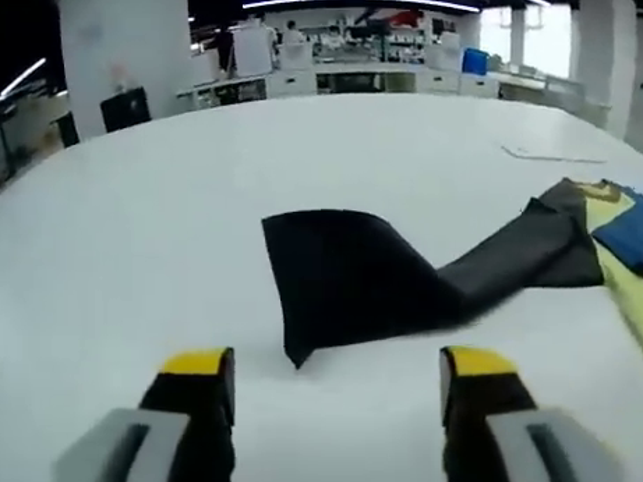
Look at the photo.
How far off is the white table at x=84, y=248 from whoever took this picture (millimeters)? Around 282 millimeters.
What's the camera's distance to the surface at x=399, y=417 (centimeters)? The camera is 13.3 centimeters from the surface at x=399, y=417.
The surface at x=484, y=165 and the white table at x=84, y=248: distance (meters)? That's roughly 0.567 meters.
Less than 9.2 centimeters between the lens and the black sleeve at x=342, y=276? No.
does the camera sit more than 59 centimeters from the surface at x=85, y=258 No.
